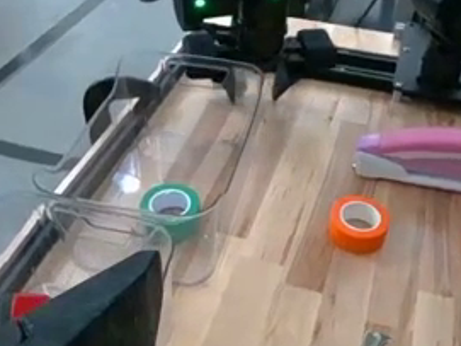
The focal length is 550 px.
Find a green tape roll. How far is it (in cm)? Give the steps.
Position in the image: (170, 198)
Endpoints: (155, 186), (196, 231)
Size in the image = √((196 - 155)² + (231 - 186)²) = 61 px
Physical size ≈ 6.6 cm
Depth = focal length × physical size / size in the image = 550 × 6.6 / 61 = 59.5 cm
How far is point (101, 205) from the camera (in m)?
0.603
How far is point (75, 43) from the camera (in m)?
2.660
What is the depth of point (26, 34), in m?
2.707
